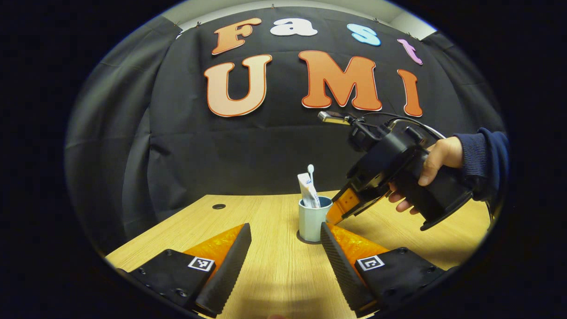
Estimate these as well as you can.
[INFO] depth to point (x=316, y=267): 22.3 cm.
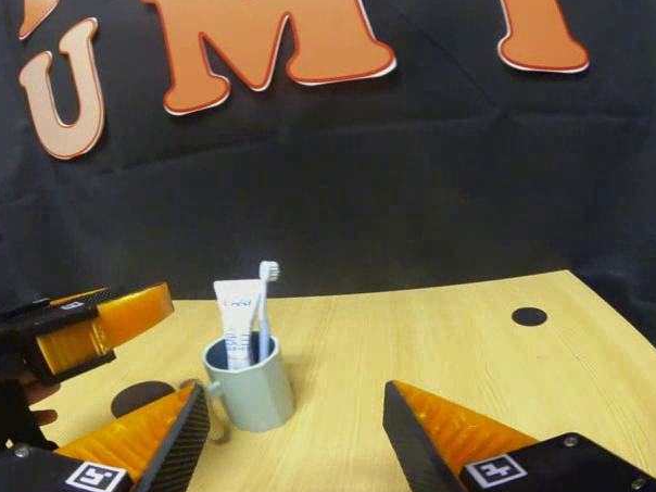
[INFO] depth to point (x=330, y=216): 54.3 cm.
